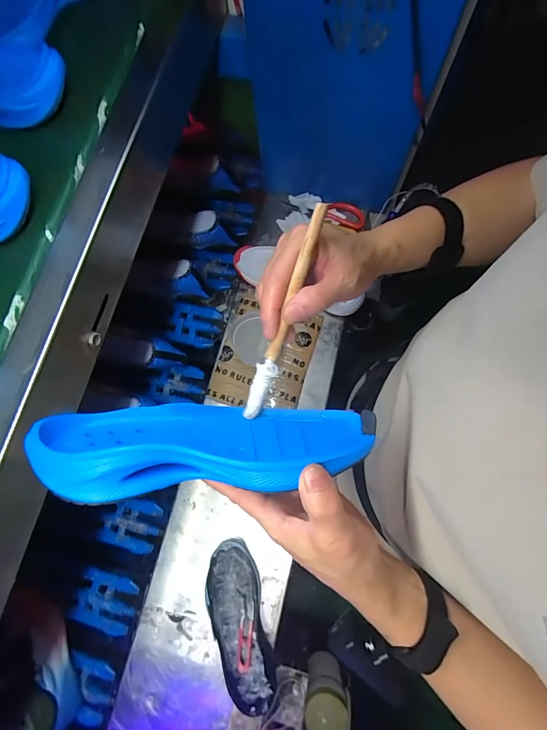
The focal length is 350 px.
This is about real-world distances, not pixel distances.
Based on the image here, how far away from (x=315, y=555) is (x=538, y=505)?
0.141 meters

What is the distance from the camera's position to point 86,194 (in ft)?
1.235

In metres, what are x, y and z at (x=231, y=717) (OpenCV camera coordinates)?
(-0.069, 0.577, 0.550)

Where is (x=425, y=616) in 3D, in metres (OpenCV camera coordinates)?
(0.117, 0.195, 0.265)

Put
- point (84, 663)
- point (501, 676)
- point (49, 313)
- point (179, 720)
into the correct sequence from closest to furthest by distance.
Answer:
point (501, 676) < point (49, 313) < point (179, 720) < point (84, 663)

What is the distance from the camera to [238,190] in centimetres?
89.4

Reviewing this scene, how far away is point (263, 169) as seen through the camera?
82.7cm

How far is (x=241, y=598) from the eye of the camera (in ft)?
1.920

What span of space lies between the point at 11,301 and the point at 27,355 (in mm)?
63

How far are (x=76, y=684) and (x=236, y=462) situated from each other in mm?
691

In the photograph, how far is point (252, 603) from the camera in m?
0.581

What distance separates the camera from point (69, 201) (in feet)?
1.208

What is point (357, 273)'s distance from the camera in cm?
28.3

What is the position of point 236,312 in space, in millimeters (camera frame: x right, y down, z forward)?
(-80, -110, 744)

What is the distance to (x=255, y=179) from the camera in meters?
0.916

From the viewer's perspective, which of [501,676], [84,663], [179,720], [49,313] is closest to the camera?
[501,676]

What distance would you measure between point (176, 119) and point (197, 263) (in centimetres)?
29.0

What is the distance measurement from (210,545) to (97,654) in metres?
0.293

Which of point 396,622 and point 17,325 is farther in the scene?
point 17,325

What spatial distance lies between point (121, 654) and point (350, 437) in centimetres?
67.2

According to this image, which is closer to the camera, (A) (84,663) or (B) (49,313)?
(B) (49,313)

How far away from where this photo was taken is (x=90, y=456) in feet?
0.751
